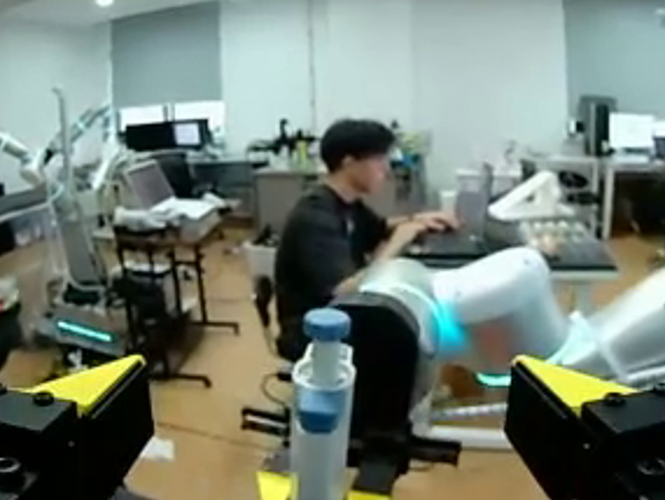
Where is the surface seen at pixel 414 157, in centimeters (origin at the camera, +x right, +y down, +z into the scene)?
(71.2, -79.0, 421.1)

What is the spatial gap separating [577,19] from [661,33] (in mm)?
999

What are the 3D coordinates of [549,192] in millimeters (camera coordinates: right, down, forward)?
(926, -223, 1965)

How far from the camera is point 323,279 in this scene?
151.8 cm

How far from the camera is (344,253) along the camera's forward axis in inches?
61.13

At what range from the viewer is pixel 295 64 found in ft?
16.37

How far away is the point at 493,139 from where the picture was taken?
473.5 centimetres

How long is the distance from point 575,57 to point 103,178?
442.0 centimetres

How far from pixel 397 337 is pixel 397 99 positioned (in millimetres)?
4792

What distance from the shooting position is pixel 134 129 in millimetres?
5382

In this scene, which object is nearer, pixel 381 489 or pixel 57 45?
pixel 381 489

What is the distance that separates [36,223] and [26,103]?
1.30 m

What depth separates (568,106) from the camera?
448.1 centimetres

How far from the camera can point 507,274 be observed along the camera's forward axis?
0.40 metres

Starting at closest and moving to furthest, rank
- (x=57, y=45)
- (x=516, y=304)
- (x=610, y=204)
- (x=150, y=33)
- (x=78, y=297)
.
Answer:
1. (x=516, y=304)
2. (x=78, y=297)
3. (x=610, y=204)
4. (x=57, y=45)
5. (x=150, y=33)

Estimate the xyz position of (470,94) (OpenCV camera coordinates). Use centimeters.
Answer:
(139.2, -152.8, 466.2)

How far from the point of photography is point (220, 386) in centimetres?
223.4

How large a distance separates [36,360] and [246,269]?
1.89 m

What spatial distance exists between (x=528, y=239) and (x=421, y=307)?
1240 millimetres

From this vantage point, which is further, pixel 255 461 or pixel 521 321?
pixel 255 461

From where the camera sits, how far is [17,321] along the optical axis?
239.5cm

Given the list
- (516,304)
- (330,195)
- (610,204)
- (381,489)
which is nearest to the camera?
(381,489)

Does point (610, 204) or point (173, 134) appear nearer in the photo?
point (610, 204)
